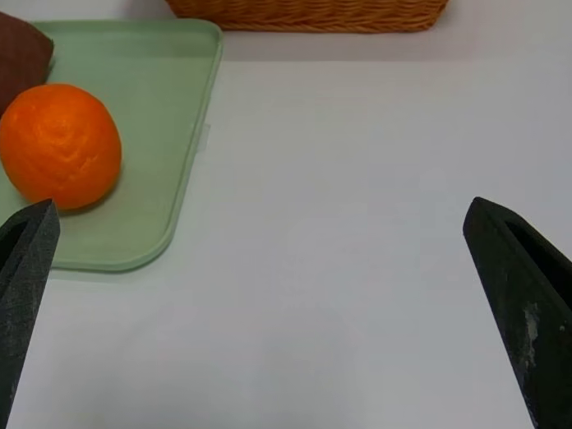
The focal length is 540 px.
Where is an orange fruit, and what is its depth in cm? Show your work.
Position in the image: (57, 133)
Endpoints: (59, 84), (59, 209)
Size in pixels = 209 - 84 = 125 px
Real size ≈ 7.5 cm
Distance = focal length × real size / size in pixels = 540 × 7.5 / 125 = 32.4 cm
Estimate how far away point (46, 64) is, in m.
0.44
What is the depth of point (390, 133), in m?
0.37
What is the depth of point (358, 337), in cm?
28.1
